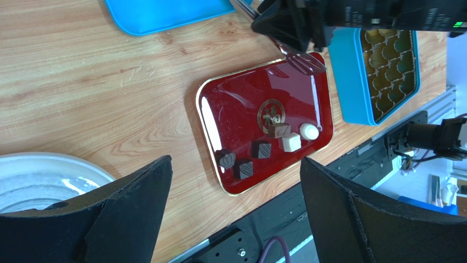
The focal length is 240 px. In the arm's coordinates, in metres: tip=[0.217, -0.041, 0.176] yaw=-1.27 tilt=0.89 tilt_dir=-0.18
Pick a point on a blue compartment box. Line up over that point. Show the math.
Blue compartment box: pixel (351, 82)
Where the gripper would land: (168, 134)
Error right in the picture ≈ 0.312 m
Error up in the picture ≈ 0.079 m
Picture right, in the arm's axes = (cos(yaw), sin(yaw)) = (cos(-1.27), sin(-1.27)) = (0.296, -0.955)
Picture up, in the arm's axes = (-sin(yaw), cos(yaw)) = (0.955, 0.296)
Move = error right × picture right + error up × picture up = 0.312 × (0.296, -0.955) + 0.079 × (0.955, 0.296) = (0.168, -0.275) m
New position = tip + move = (0.217, -0.041) + (0.168, -0.275) = (0.385, -0.316) m
Distance to move = √(0.168² + (-0.275)²) = 0.322 m
Lined up before moving (within 0.02 m)? 0.322 ≥ 0.02, so no
